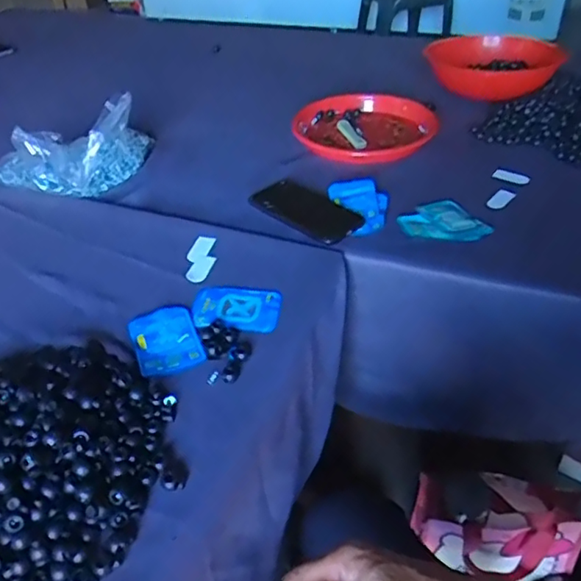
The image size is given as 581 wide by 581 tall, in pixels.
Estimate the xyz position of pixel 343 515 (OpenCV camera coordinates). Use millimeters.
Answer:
(57, 242, 616)

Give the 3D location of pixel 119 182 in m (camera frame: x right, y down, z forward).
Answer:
(-0.262, -0.165, 0.875)

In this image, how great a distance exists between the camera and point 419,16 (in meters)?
2.535

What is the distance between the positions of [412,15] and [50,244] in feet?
7.631

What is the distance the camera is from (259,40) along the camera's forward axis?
152.3cm

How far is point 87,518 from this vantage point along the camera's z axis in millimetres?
434

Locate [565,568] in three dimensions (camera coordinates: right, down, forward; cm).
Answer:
(40.8, 41.4, 85.0)

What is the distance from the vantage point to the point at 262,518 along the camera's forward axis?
1.837 feet

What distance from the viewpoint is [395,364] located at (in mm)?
788

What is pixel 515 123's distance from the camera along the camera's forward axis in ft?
3.084

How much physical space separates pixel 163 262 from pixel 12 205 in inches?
10.41

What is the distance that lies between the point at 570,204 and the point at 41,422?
87.7 centimetres

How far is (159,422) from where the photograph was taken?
51.3cm

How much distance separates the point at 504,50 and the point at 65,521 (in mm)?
1055

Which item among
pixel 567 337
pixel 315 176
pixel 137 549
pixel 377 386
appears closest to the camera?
pixel 137 549

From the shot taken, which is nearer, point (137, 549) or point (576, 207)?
point (137, 549)

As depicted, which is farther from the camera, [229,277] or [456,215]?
[456,215]

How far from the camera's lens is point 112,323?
62.1 centimetres

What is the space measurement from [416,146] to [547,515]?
0.546m

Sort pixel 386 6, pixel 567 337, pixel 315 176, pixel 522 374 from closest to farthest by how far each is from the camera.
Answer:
1. pixel 567 337
2. pixel 522 374
3. pixel 315 176
4. pixel 386 6

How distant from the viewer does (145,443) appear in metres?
0.489

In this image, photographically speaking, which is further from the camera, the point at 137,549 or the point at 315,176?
the point at 315,176

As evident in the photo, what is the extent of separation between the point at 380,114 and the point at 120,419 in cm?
73.3
